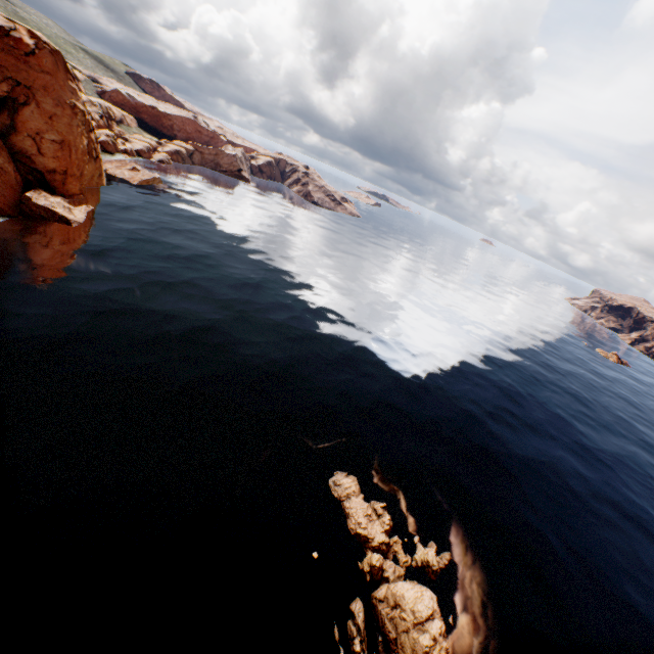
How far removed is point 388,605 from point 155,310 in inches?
1273

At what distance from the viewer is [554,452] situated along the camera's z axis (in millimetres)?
40531

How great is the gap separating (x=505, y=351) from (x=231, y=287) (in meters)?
54.6

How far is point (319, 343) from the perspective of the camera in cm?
4147

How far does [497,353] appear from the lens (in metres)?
63.3

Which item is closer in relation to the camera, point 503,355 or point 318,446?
point 318,446

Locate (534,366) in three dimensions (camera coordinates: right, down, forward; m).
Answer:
(41.38, 7.83, 65.06)

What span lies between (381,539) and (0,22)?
6918cm

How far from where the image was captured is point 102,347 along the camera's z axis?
1092 inches

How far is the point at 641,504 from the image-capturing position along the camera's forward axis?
37906 mm

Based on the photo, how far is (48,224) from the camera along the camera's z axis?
41.6 m

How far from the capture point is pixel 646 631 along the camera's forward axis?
24188 mm

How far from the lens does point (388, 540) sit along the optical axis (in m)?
22.1

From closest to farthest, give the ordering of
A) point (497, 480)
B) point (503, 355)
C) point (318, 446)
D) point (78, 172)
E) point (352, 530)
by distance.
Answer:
point (352, 530) < point (318, 446) < point (497, 480) < point (78, 172) < point (503, 355)

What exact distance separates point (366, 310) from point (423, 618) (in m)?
44.0

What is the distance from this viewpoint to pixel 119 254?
4166cm

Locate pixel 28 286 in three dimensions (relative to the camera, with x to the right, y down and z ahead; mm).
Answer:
(-28036, -3786, 30672)

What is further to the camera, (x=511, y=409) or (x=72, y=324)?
(x=511, y=409)

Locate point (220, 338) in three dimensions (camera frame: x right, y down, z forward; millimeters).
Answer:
(-11368, 1251, 34812)

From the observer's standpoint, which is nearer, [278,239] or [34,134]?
[34,134]

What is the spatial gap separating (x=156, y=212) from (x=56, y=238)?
22.5 meters

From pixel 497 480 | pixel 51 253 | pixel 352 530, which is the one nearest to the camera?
pixel 352 530

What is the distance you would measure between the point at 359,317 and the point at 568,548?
36.0 metres
